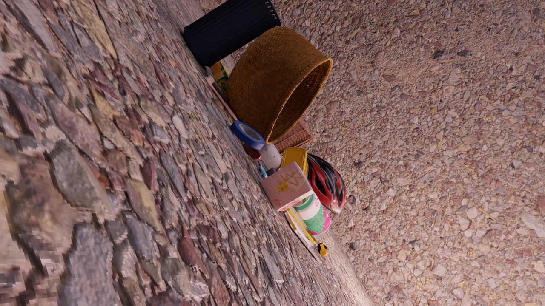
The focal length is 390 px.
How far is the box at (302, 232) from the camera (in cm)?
104.8
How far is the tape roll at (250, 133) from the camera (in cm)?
95.0
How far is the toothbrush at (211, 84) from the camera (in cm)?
105.8
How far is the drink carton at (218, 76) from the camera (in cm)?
127.3
